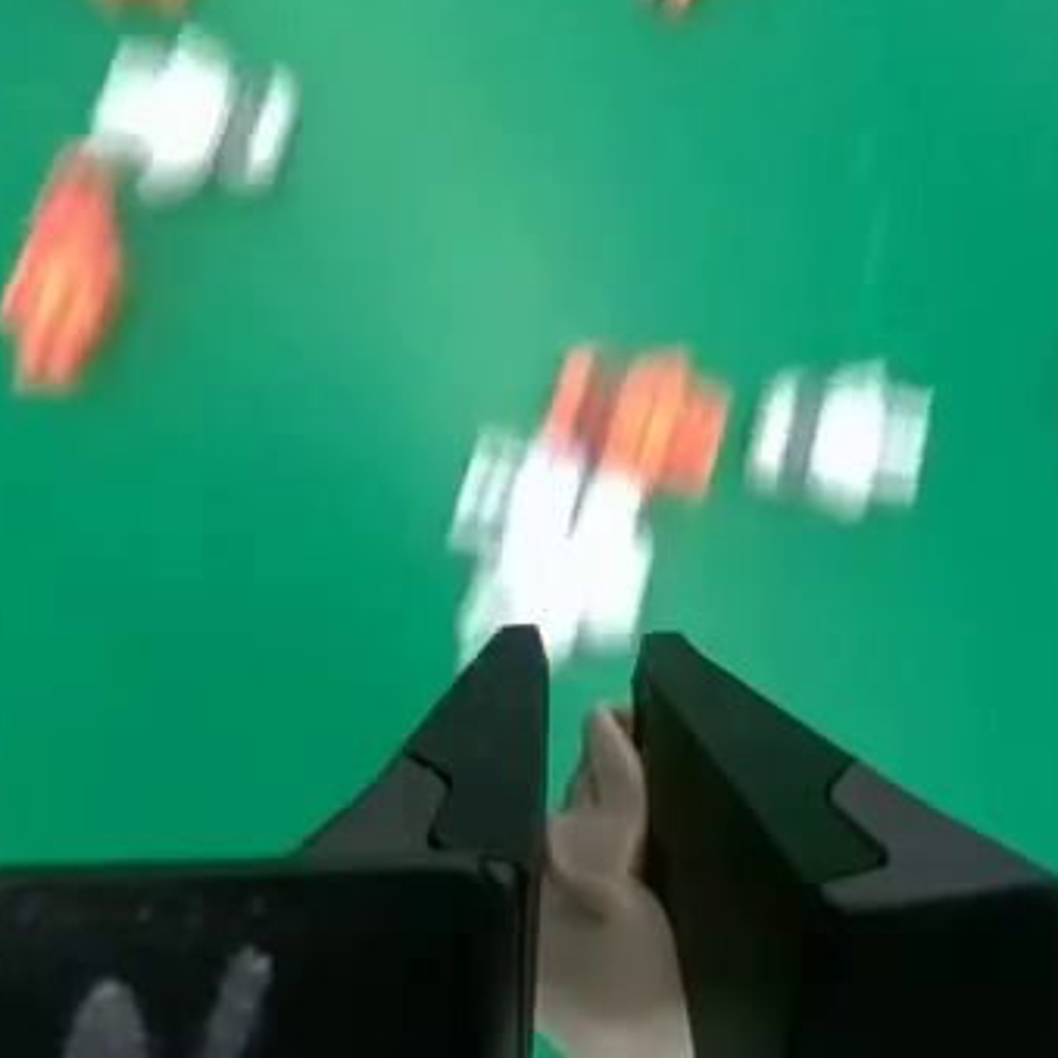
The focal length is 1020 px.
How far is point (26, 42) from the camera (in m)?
0.22
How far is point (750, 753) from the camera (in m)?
0.08
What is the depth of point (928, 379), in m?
0.23
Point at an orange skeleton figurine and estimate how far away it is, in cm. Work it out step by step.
Pixel: (54, 313)
Endpoints: (29, 388), (107, 171)
Apparent size = √((107 - 29)² + (388 - 171)²) = 231 px
Actual size ≈ 4.9 cm
Depth = focal length × actual size / apparent size = 1020 × 4.9 / 231 = 21.6 cm
